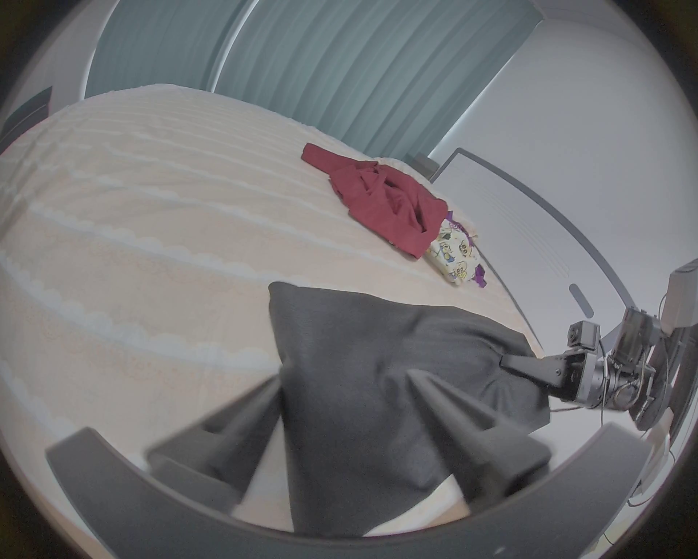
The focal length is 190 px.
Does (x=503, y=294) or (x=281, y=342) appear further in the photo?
(x=503, y=294)

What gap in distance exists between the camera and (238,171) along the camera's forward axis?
0.241 metres

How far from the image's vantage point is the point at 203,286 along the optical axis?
0.402 ft

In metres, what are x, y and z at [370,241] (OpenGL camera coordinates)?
(0.036, 0.061, -0.301)

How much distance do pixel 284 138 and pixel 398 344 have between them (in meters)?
0.633

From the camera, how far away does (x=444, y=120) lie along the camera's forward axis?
118.7cm

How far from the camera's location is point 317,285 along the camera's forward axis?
18.6 cm

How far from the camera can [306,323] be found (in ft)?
0.437

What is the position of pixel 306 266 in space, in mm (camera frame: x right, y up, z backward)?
(-44, 13, -194)

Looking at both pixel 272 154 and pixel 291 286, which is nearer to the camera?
pixel 291 286

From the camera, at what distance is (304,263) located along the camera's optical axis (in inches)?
7.67

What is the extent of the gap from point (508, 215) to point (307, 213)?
103.6 centimetres

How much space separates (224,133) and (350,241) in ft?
1.309

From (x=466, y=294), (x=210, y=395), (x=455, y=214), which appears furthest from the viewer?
(x=455, y=214)

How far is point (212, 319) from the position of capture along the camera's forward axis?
11.3 centimetres

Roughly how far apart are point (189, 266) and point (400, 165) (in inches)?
48.09

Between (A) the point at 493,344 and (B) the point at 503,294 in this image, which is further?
(B) the point at 503,294

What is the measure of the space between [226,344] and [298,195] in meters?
0.247

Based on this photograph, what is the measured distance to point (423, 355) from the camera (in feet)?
0.507

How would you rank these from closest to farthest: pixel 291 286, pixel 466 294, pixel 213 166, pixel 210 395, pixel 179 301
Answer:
pixel 210 395 < pixel 179 301 < pixel 291 286 < pixel 213 166 < pixel 466 294

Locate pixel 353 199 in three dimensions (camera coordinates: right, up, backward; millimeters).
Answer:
(10, 147, -335)

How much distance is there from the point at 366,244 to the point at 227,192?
20.8cm

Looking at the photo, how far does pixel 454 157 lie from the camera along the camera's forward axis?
1128 mm
